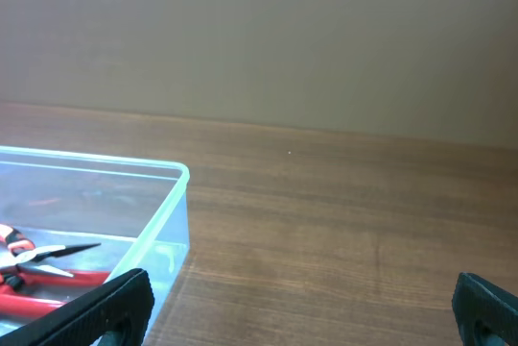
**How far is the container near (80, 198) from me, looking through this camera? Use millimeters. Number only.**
321

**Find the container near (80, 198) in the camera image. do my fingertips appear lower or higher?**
lower

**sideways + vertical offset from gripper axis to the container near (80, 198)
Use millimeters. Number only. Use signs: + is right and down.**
-233, 87

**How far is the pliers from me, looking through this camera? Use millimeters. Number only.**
272

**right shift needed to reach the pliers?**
no

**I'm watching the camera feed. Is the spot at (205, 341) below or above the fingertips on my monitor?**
below

